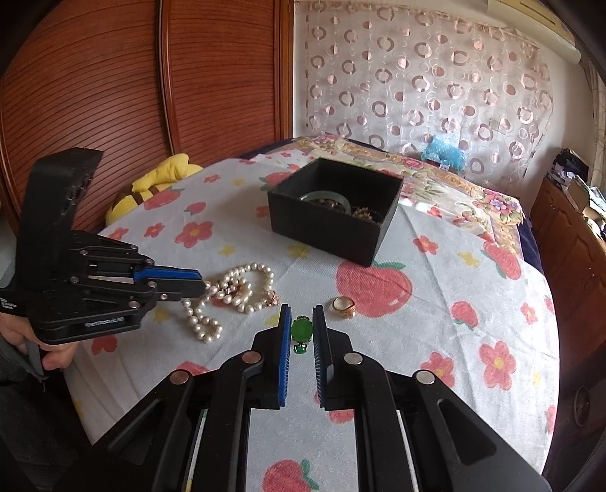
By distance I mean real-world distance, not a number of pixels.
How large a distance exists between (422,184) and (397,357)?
110.8 centimetres

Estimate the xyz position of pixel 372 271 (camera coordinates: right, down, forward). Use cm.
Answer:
(7.3, 1.7, 23.7)

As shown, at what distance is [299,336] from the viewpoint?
110 mm

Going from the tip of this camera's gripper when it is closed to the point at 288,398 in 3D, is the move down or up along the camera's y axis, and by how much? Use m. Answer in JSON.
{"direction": "down", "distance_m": 0.067}

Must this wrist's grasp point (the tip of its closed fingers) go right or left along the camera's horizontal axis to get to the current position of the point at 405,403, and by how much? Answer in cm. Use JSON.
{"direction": "right", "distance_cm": 3.3}

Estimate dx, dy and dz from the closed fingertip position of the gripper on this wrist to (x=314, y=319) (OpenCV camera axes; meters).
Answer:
(0.005, -0.006, -0.022)

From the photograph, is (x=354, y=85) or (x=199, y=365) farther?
(x=354, y=85)

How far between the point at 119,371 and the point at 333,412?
0.19 metres

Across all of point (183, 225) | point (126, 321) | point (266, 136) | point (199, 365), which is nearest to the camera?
point (126, 321)

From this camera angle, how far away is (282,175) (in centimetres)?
41.0

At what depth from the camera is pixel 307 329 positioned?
11.1 centimetres

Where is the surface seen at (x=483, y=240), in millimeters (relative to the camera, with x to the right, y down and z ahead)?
(278, -23, 278)

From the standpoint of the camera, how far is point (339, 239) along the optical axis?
0.772 feet

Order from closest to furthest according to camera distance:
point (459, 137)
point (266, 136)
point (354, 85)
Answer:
point (266, 136) → point (459, 137) → point (354, 85)

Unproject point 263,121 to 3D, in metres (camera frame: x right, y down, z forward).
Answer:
(-0.220, -0.761, 1.162)

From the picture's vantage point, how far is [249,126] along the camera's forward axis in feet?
3.57

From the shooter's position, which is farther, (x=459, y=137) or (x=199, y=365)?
(x=459, y=137)

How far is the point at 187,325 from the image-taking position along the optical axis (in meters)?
0.19

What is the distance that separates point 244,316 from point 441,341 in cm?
17.9

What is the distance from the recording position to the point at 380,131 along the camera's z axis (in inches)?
70.60

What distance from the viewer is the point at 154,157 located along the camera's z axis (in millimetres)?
751

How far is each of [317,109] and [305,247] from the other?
2206mm

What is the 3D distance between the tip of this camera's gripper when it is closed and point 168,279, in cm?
10.8

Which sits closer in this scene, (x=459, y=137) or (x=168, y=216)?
(x=168, y=216)

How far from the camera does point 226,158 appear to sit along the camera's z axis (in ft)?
3.48

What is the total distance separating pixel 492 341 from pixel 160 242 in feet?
1.34

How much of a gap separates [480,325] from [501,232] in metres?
0.95
